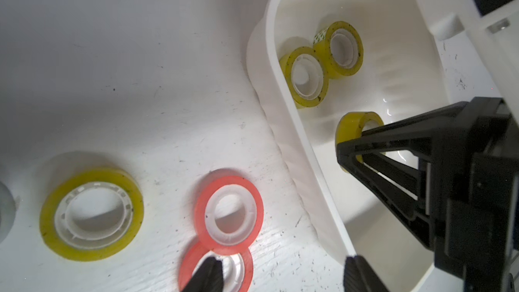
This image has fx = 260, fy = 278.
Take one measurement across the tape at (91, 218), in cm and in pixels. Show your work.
True size ~ 4.7 cm
Edge pixels: (73, 177), (110, 255)
Apparent size = sqrt((110 - 73)**2 + (255 - 177)**2) = 86 px
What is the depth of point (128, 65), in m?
0.172
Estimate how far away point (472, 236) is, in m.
0.106
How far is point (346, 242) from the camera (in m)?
0.172
